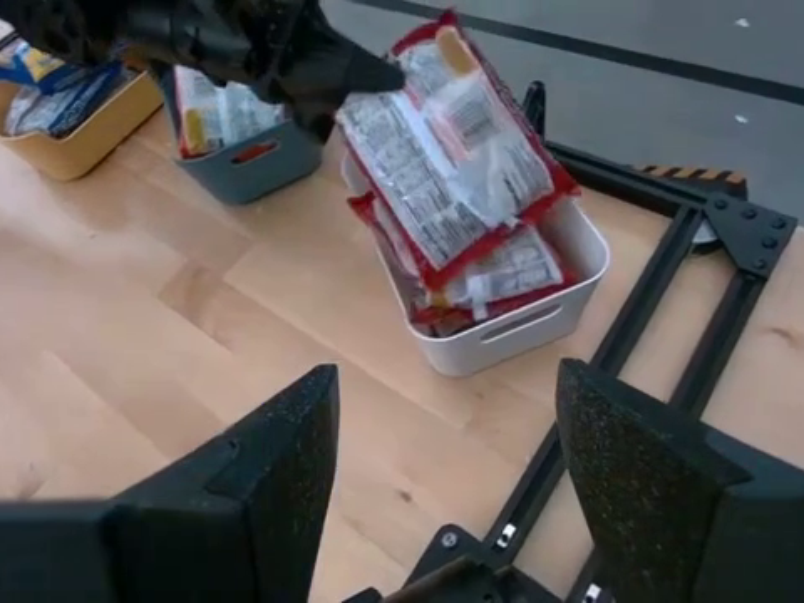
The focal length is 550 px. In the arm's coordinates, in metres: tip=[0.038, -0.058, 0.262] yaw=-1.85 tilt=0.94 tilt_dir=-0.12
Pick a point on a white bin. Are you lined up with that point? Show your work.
White bin: pixel (459, 354)
Going straight down, the gripper lands at: (505, 562)
Offset right in the picture ≈ -0.015 m
Offset up in the picture ≈ 0.127 m
Picture right, in the arm's axes = (cos(yaw), sin(yaw)) = (cos(-1.85), sin(-1.85)) = (-0.276, -0.961)
Picture up, in the arm's axes = (-sin(yaw), cos(yaw)) = (0.961, -0.276)
Move = offset right * picture right + offset up * picture up = -0.015 * (-0.276, -0.961) + 0.127 * (0.961, -0.276) = (0.126, -0.021) m
New position = tip + move = (0.038, -0.058) + (0.126, -0.021) = (0.164, -0.079) m
Length of the move = sqrt(0.126^2 + (-0.021)^2) = 0.128 m
Lined up (within 0.02 m)? 0.128 >= 0.02, so no
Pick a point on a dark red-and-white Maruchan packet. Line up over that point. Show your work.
Dark red-and-white Maruchan packet: pixel (456, 164)
Going straight down, the gripper lands at: (505, 562)
Offset right in the picture ≈ -0.001 m
Offset up in the picture ≈ 0.206 m
Picture right, in the arm's axes = (cos(yaw), sin(yaw)) = (cos(-1.85), sin(-1.85)) = (-0.276, -0.961)
Picture up, in the arm's axes = (-sin(yaw), cos(yaw)) = (0.961, -0.276)
Move = offset right * picture right + offset up * picture up = -0.001 * (-0.276, -0.961) + 0.206 * (0.961, -0.276) = (0.198, -0.056) m
New position = tip + move = (0.038, -0.058) + (0.198, -0.056) = (0.236, -0.114) m
Length of the move = sqrt(0.198^2 + (-0.056)^2) = 0.206 m
Lined up before the move (within 0.02 m)? 0.206 >= 0.02, so no
